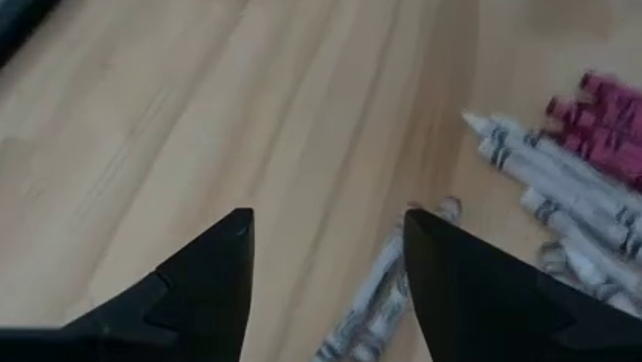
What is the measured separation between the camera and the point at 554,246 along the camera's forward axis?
209 millimetres

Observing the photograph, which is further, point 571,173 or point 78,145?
point 78,145

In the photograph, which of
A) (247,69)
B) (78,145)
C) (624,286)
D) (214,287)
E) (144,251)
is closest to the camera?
(214,287)

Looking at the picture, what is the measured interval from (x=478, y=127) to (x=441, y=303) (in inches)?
6.54

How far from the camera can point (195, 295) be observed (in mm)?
66

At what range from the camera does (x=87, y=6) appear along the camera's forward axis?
316 mm

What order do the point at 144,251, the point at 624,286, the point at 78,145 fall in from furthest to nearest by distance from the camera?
the point at 78,145, the point at 144,251, the point at 624,286

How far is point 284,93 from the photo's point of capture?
26.5 centimetres

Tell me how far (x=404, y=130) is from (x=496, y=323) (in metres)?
0.18

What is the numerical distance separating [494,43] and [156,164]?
0.19 m

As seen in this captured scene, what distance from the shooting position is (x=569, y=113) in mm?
239

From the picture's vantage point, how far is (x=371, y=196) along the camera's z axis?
0.754 ft

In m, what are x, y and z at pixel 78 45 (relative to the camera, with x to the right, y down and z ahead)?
(-0.153, -0.086, 0.296)

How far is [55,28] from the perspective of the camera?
0.31m

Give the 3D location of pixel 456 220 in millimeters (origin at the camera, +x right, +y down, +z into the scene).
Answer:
(58, 17, 218)

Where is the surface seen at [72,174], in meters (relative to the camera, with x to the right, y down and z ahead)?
(-0.127, -0.003, 0.245)

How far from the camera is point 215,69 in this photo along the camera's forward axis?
278 mm

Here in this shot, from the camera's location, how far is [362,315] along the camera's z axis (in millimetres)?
197

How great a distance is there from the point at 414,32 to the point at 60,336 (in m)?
0.28

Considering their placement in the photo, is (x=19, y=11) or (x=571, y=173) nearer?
(x=571, y=173)

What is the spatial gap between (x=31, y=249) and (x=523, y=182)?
22.8cm

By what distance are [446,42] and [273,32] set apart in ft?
0.33

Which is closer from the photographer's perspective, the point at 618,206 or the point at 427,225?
the point at 427,225
